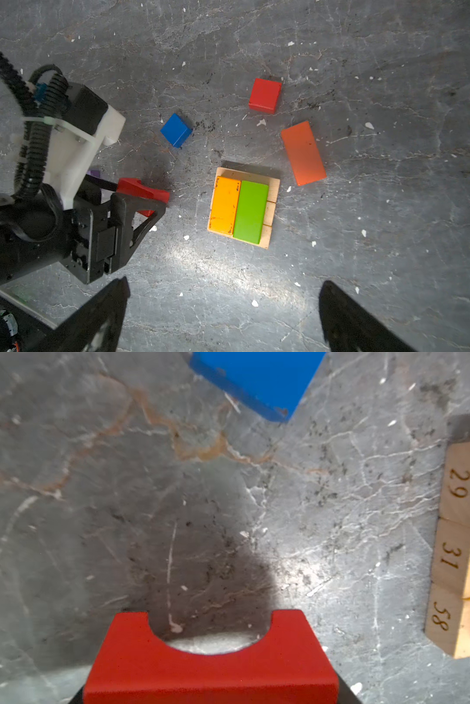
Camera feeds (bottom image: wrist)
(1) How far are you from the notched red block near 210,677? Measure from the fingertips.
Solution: 30 mm
